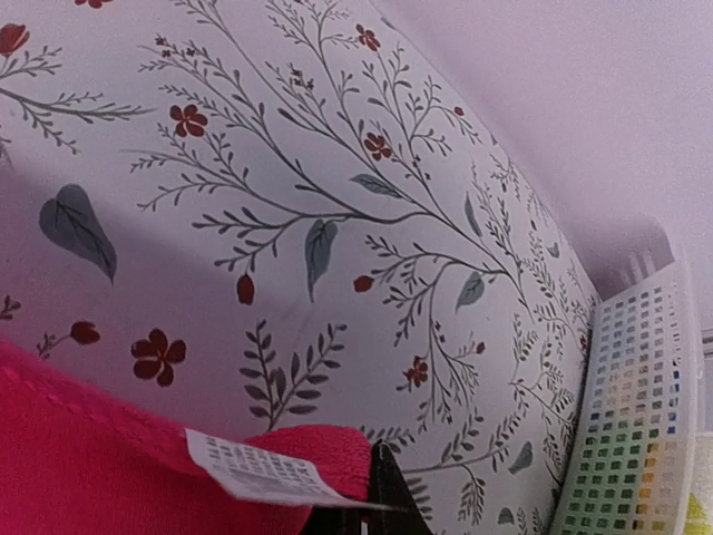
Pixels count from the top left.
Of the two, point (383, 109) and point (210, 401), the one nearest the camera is point (210, 401).
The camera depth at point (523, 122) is 10.3 inches.
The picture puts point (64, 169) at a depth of 3.5 inches.
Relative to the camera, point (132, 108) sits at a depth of 4.2 inches.
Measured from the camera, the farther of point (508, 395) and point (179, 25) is point (508, 395).
